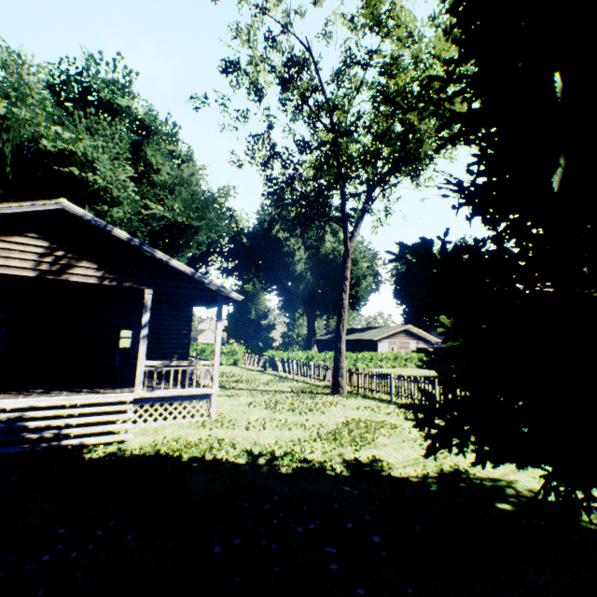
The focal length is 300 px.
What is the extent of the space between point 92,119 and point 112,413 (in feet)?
67.4

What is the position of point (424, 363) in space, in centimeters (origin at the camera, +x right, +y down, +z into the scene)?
(192, 98, 452)

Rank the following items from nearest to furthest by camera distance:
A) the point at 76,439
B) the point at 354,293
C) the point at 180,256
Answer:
1. the point at 76,439
2. the point at 180,256
3. the point at 354,293

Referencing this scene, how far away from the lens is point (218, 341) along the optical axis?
1120 centimetres

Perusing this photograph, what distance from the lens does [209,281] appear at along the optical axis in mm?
10688

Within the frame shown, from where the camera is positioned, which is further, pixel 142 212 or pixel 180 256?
pixel 180 256

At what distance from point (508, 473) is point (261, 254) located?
1544 inches

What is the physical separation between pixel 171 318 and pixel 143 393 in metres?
5.92

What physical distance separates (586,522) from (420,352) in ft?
12.4

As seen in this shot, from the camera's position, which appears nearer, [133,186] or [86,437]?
[86,437]

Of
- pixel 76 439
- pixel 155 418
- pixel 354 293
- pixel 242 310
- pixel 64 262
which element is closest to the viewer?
pixel 76 439

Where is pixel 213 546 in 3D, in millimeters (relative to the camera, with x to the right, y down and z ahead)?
(-1186, 3442, 4148)

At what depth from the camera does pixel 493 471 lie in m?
7.06

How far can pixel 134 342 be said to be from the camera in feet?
74.8

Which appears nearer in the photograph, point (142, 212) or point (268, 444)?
point (268, 444)

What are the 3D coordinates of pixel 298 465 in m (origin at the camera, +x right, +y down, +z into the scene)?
(0.01, 3.93, 7.01)

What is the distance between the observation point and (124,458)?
710cm

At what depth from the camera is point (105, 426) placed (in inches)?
326

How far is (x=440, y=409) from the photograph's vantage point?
3.88 m

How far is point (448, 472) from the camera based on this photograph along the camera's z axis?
6922 mm

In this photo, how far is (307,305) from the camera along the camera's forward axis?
160 ft

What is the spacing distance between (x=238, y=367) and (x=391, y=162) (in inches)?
913

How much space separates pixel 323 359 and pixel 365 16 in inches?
1045
